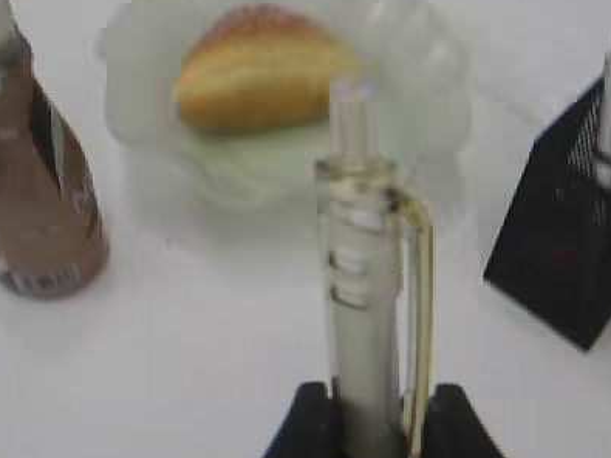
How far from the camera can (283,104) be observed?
46.1 centimetres

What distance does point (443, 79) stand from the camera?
1.577ft

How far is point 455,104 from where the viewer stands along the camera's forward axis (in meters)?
0.46

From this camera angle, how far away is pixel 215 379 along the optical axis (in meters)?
0.39

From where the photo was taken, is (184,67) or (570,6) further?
(570,6)

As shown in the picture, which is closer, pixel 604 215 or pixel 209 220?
pixel 604 215

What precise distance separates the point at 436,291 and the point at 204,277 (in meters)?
0.13

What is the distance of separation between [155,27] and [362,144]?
15.78 inches

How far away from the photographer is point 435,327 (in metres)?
0.41

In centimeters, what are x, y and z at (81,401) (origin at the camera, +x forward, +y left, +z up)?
(38.0, 10.8, -8.4)

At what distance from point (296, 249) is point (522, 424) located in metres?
0.16

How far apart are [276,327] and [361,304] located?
300 mm

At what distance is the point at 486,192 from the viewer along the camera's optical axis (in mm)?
472

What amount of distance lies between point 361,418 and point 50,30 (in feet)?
1.63

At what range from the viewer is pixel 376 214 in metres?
0.11

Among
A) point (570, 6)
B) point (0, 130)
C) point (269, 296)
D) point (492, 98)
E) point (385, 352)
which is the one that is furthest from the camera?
point (570, 6)

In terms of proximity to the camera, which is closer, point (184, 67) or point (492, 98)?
point (184, 67)

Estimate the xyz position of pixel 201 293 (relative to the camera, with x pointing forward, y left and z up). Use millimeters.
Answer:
(419, 56, -35)

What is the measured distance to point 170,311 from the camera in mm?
412

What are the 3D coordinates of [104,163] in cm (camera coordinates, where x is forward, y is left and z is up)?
(47.5, 12.0, 3.9)

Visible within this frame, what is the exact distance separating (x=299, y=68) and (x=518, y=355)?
209 millimetres

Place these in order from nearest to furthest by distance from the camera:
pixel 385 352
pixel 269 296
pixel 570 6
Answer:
pixel 385 352
pixel 269 296
pixel 570 6

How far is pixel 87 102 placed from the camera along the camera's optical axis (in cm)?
50.5
